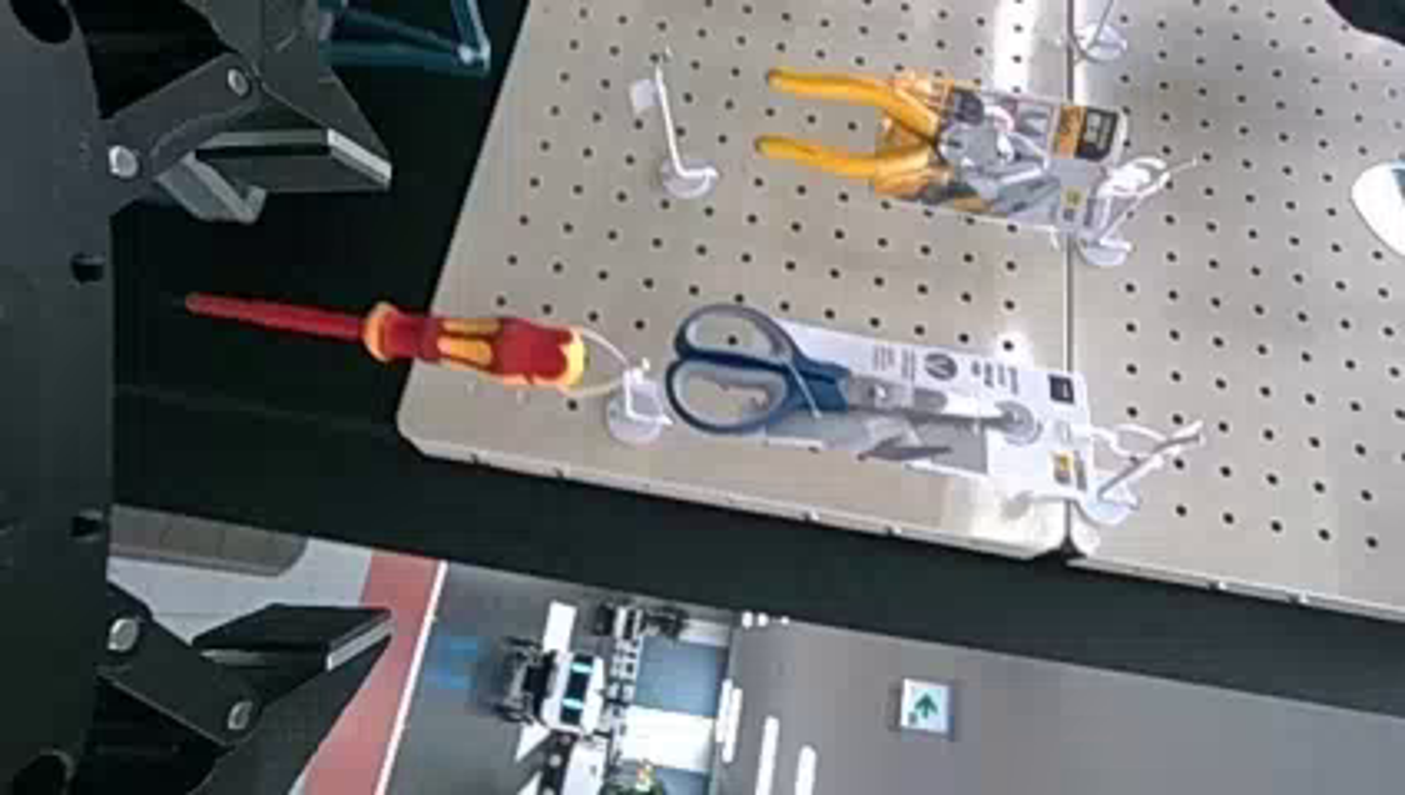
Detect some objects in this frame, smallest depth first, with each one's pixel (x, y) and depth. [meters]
- red screwdriver: [515, 352]; 0.330 m
- blue scissors: [786, 382]; 0.343 m
- yellow pliers: [906, 160]; 0.396 m
- white metal hook: [1121, 190]; 0.417 m
- white metal hook: [637, 415]; 0.419 m
- white metal hook: [1141, 448]; 0.439 m
- white metal hook: [680, 173]; 0.469 m
- white metal hook: [1101, 41]; 0.533 m

